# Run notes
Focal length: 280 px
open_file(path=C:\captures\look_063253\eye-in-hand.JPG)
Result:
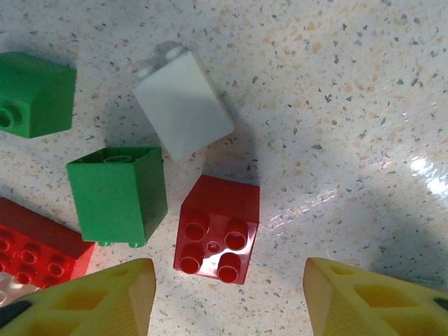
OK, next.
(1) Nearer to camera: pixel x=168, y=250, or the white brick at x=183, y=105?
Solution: the white brick at x=183, y=105
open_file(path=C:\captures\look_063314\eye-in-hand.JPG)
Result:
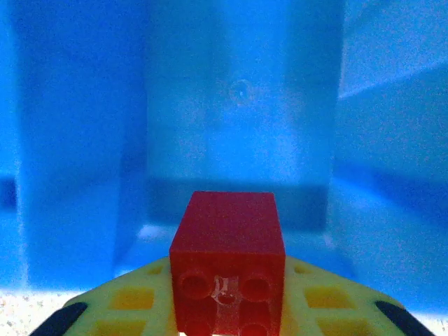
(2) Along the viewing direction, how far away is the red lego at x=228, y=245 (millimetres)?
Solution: 75 mm
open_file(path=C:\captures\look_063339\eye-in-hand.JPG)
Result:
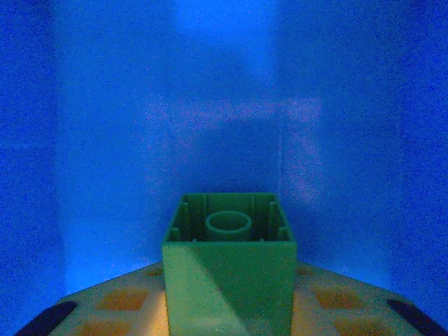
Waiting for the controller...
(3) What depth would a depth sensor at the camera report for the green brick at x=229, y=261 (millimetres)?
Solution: 61 mm
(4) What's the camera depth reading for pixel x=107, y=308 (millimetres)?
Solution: 66 mm
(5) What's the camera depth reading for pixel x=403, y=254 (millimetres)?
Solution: 95 mm
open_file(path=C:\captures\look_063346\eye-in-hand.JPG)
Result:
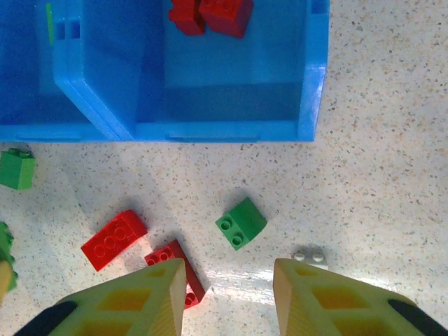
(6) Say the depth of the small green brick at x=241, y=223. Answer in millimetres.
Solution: 238 mm
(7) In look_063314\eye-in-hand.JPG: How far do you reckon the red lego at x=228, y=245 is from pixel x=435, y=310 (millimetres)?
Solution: 73 mm
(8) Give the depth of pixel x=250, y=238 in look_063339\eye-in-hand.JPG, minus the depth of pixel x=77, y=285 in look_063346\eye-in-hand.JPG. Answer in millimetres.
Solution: -238 mm
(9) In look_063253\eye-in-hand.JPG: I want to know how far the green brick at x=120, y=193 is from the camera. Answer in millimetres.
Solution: 118 mm
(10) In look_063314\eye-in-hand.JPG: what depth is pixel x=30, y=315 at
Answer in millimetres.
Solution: 213 mm
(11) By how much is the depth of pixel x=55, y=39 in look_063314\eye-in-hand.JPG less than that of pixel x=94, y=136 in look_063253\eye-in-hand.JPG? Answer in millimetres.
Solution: 57 mm
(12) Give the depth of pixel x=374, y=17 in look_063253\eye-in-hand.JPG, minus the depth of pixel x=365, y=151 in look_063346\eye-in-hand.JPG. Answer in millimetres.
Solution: -122 mm
